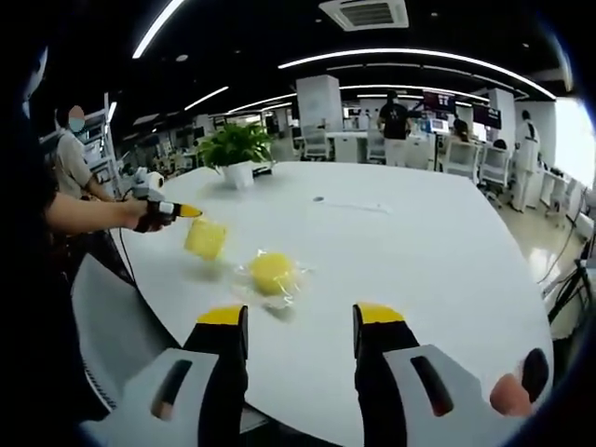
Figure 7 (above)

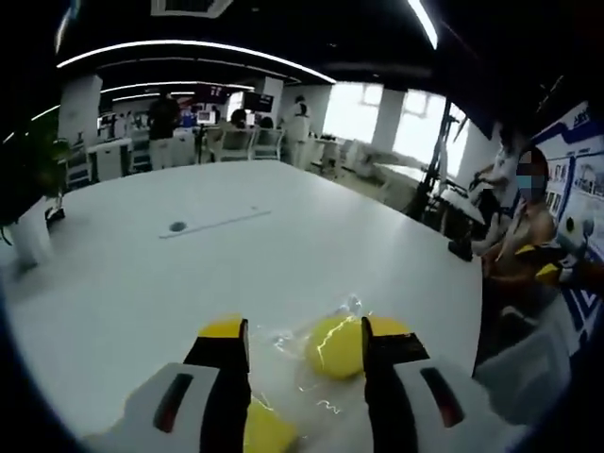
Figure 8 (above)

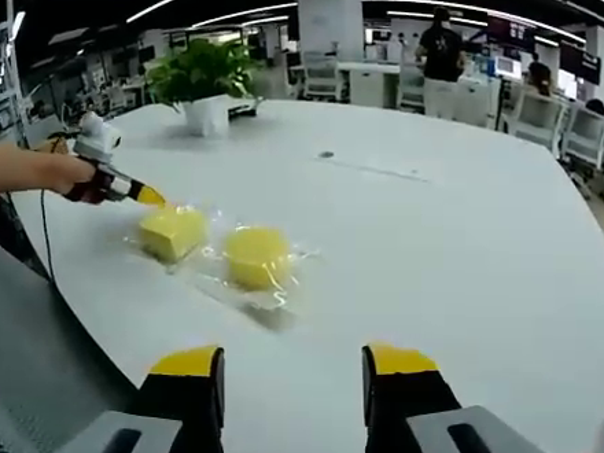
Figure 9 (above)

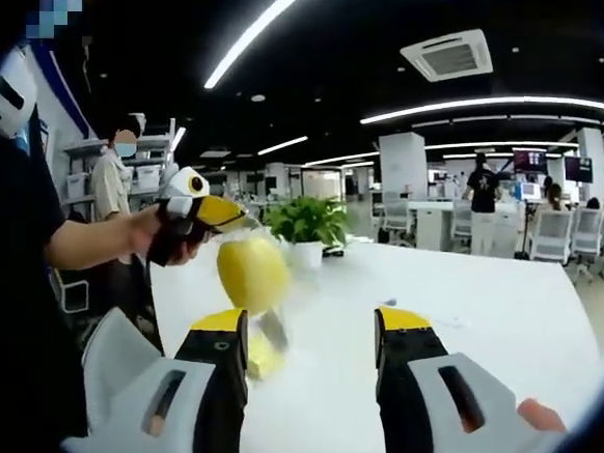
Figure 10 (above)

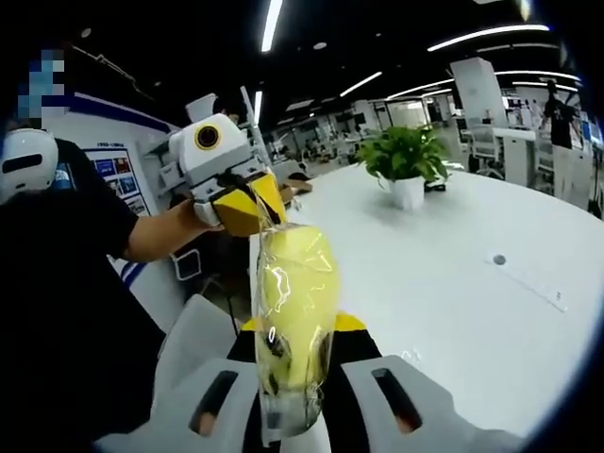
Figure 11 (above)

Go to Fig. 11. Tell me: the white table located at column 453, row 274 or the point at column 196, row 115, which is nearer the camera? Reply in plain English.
The nearer to the camera, of the white table located at column 453, row 274 and the point at column 196, row 115, is the white table located at column 453, row 274.
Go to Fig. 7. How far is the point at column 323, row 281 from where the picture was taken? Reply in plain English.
The point at column 323, row 281 lies at roughly 34.5 centimeters from the camera.
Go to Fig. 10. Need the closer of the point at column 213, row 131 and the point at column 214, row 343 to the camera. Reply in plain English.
Of the two, the point at column 213, row 131 and the point at column 214, row 343, the one nearest the camera is the point at column 214, row 343.
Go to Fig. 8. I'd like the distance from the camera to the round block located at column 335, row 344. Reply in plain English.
The depth of the round block located at column 335, row 344 is 18.0 centimeters.
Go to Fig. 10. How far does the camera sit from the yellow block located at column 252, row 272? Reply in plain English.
Measured from the camera, the yellow block located at column 252, row 272 is 18.2 centimeters away.
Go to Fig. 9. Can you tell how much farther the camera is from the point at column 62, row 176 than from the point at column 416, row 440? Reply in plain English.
The point at column 62, row 176 sits deeper in the scene than the point at column 416, row 440, by 27.8 centimeters.
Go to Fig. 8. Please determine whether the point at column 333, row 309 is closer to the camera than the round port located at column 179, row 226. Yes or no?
Yes.
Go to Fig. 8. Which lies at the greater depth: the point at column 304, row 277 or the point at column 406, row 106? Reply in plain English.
Of the point at column 304, row 277 and the point at column 406, row 106, the more distant from the viewpoint is the point at column 406, row 106.
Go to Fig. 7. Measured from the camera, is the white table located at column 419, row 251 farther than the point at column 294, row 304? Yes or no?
Yes.
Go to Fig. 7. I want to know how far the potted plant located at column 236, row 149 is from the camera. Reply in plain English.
Relative to the camera, the potted plant located at column 236, row 149 sits at a depth of 79.4 centimeters.
